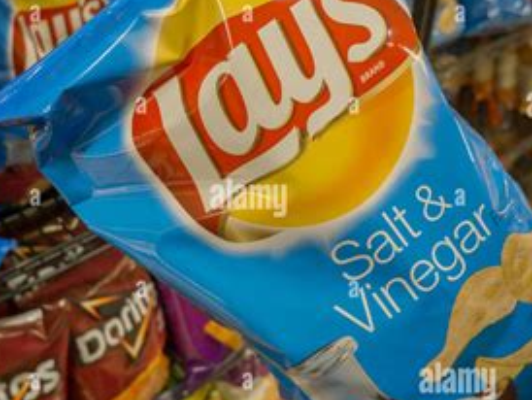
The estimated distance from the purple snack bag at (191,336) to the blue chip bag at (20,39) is 453 millimetres.
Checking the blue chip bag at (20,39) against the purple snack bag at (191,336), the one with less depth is the blue chip bag.
